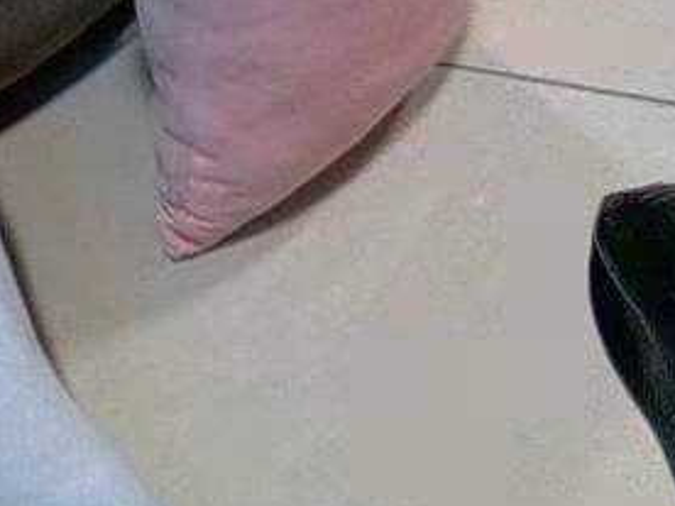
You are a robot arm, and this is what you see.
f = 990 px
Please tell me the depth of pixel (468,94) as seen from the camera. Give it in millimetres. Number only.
633
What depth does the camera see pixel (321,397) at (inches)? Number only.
21.1
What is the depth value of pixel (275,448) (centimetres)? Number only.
52.2
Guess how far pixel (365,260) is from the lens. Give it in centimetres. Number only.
57.4
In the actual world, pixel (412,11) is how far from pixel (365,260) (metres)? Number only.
0.152
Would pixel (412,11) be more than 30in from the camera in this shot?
No.
